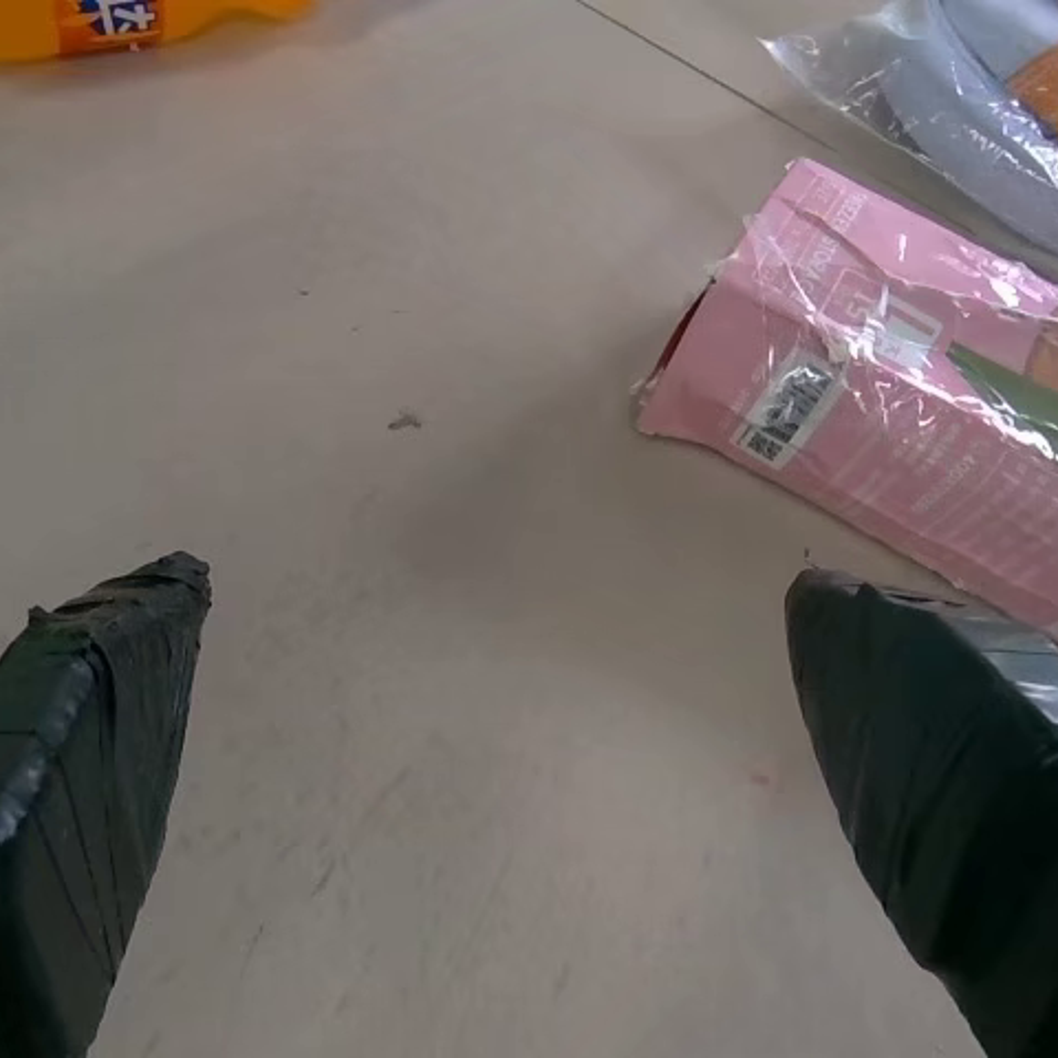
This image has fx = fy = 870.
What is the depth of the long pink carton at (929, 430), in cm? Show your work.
True size ≈ 6.8 cm
Opposite edges: (874, 539), (1014, 266)
Size in the image = √((1014 − 874)² + (539 − 266)²) = 307 px
Depth = focal length × true size / size in the image = 870 × 6.8 / 307 = 19.3 cm
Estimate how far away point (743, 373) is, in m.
0.19
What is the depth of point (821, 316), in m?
0.18
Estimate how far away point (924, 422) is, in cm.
17.9
